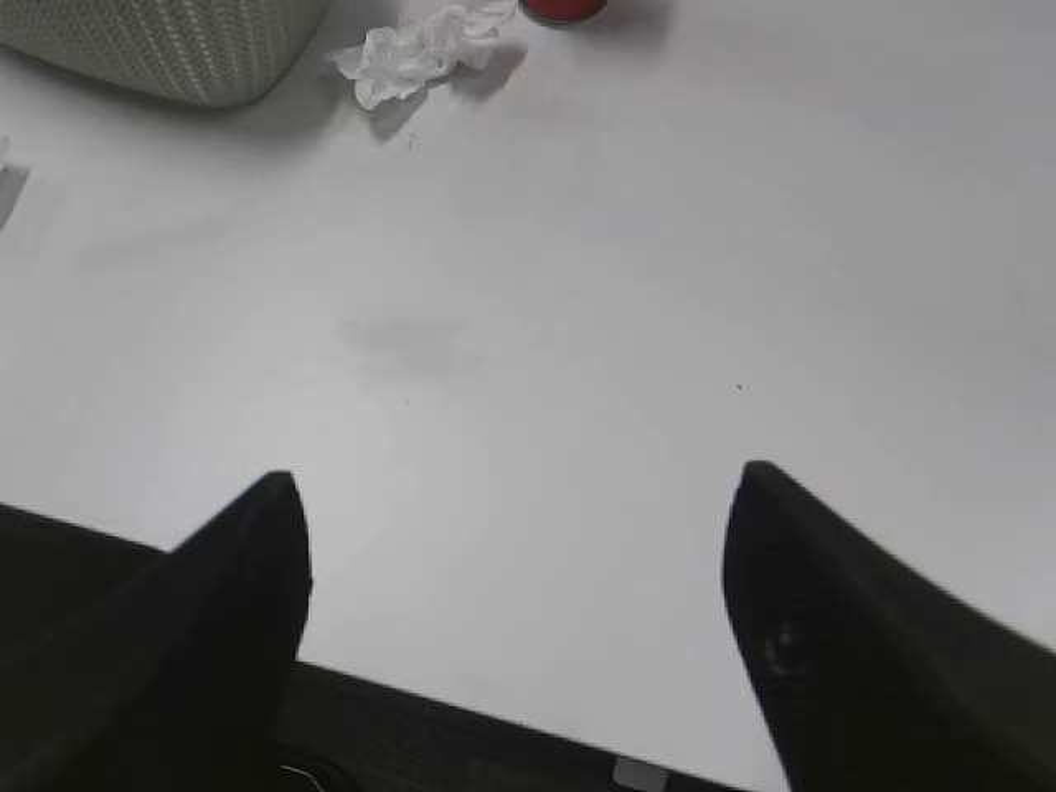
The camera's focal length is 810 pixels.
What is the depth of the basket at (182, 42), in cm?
37.7
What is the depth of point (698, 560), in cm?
32.0
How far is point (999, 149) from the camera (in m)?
0.426
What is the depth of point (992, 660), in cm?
7.2
